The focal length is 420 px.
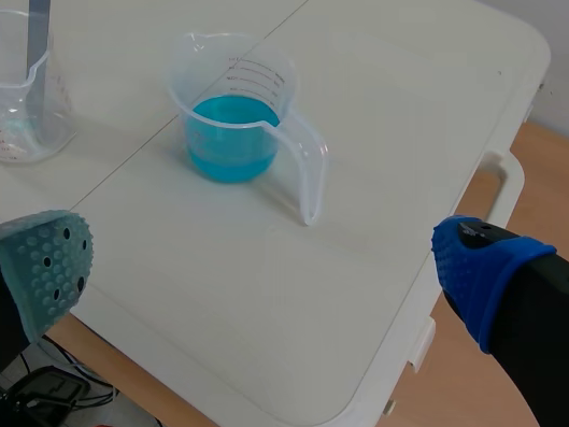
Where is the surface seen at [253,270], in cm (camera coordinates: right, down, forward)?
(-2.4, 4.3, 32.2)

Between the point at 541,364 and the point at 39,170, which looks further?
the point at 39,170

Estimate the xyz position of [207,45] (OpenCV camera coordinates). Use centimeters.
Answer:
(-5.9, -12.9, 32.6)

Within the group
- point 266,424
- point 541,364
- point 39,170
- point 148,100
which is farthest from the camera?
point 148,100

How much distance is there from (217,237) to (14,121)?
16.9 centimetres

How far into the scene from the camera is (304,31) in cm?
46.1

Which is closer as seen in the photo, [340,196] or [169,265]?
[169,265]

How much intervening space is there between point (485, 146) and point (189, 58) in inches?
11.15

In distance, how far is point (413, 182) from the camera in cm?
37.3

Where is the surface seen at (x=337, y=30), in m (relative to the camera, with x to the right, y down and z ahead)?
(0.059, -0.203, 0.465)

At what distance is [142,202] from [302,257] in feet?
0.45

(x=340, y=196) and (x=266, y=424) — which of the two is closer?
(x=266, y=424)

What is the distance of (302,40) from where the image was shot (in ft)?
1.49

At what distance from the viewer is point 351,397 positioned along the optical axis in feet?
0.92

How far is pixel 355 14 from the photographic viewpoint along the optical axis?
18.95 inches

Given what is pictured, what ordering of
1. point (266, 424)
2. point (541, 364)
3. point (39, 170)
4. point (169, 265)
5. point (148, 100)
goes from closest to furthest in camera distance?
point (541, 364) < point (266, 424) < point (169, 265) < point (39, 170) < point (148, 100)

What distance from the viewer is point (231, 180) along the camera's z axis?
35.3 cm

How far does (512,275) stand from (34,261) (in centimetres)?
10.1

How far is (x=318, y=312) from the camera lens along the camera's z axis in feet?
1.01

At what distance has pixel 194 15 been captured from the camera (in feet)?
1.51

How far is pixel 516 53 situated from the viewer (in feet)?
1.55

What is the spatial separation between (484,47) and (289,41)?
0.739 feet

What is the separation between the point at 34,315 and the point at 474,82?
1.525 ft
